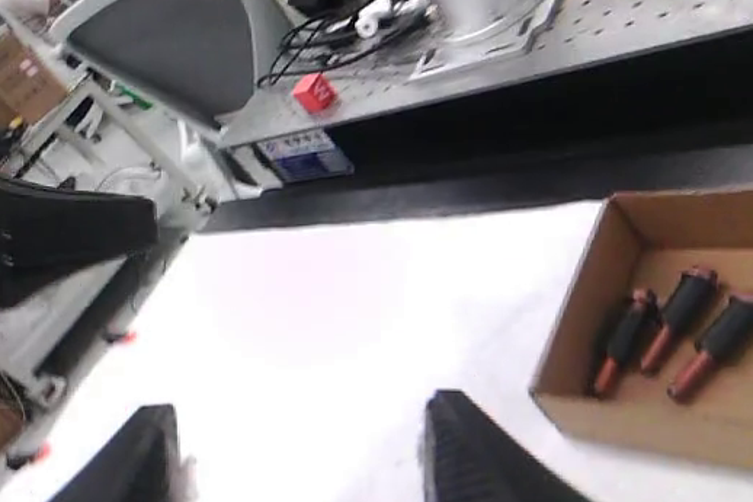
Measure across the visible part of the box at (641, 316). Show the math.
True size ≈ 15.4 cm
Opposite edges: (641, 192), (641, 451)
Size in the image = 451 - 192 = 259 px
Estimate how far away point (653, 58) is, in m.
0.501
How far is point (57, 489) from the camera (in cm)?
68.9
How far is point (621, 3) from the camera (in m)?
0.569
